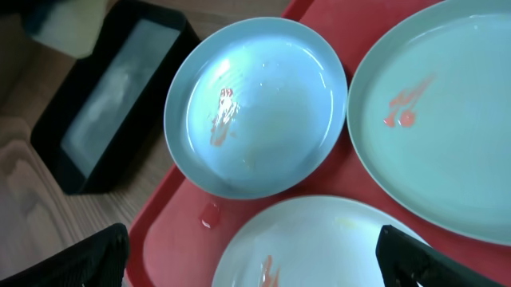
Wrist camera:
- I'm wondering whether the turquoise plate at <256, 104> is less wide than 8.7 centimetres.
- no
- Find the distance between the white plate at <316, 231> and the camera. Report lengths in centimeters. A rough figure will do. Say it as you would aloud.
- twenty-one centimetres
